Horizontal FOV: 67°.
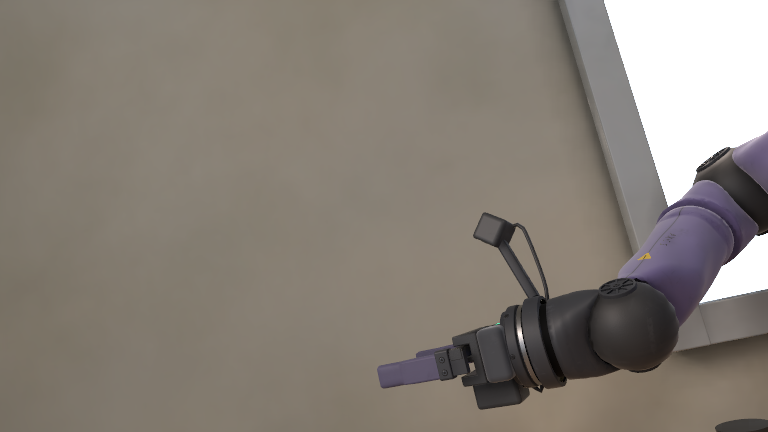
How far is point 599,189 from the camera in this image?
654 millimetres

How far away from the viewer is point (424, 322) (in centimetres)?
67.6

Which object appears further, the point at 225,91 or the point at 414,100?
the point at 225,91

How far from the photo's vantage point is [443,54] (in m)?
0.714

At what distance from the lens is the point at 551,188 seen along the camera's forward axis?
66.6 cm

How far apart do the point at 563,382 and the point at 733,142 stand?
1.193 feet

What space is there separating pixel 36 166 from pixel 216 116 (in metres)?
0.279

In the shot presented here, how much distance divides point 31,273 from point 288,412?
0.413m

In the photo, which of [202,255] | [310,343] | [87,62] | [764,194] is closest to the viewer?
[764,194]

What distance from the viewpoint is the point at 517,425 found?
2.101ft

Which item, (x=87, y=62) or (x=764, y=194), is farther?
(x=87, y=62)

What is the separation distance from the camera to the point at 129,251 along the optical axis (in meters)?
0.771

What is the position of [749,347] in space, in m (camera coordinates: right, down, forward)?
(0.377, 0.136, 0.602)

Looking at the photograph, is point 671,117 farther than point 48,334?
No

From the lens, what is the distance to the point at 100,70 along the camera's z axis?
2.685 ft

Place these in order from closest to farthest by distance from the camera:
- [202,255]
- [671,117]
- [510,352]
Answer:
1. [510,352]
2. [671,117]
3. [202,255]

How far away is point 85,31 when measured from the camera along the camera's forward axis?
0.833m

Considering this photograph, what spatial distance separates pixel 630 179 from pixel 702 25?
7.80 inches

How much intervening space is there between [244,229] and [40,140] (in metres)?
0.343

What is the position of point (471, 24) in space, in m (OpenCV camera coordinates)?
(0.107, -0.233, 0.712)

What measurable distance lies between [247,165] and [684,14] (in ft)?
1.787

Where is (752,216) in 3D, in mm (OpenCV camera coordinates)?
(325, 0, 514)

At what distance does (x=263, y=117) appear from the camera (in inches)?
29.72
